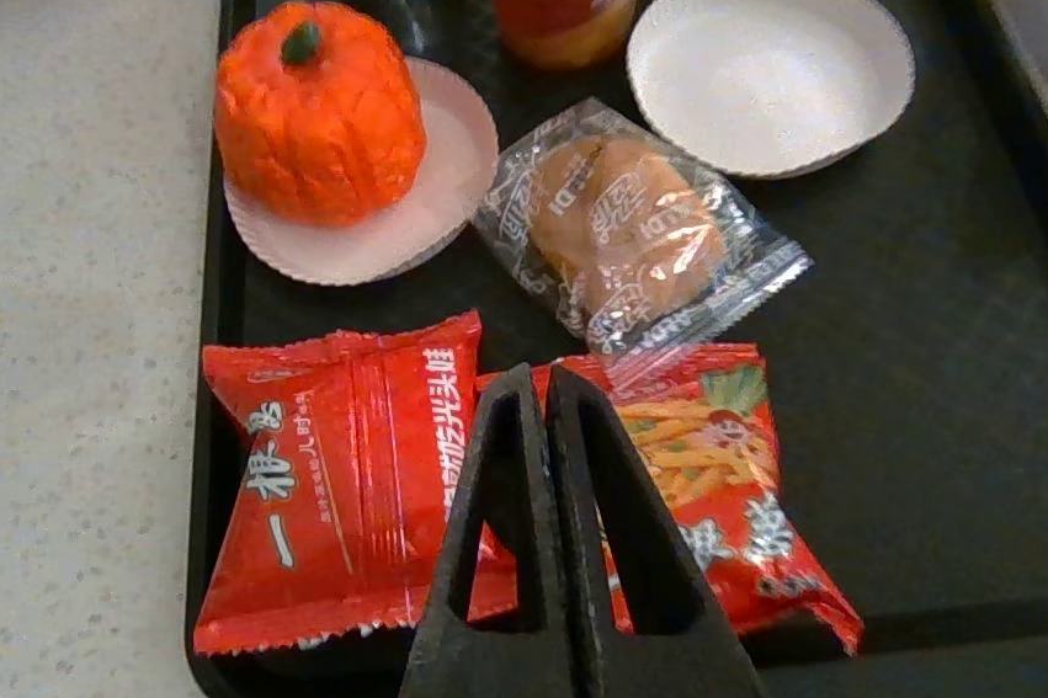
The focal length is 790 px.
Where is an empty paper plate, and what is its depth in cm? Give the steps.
Location: (770, 68)
Edge pixels: (628, 75), (915, 75)
Apparent span = 915 - 628 = 287 px
True span ≈ 10.4 cm
Distance from the camera = focal length × true span / apparent span = 790 × 10.4 / 287 = 28.6 cm
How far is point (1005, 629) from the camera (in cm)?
22.1
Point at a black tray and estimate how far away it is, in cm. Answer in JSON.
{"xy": [978, 403], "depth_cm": 24.6}
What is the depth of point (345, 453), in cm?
23.5
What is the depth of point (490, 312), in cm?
28.3
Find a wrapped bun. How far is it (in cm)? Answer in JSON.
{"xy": [626, 224], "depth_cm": 25.3}
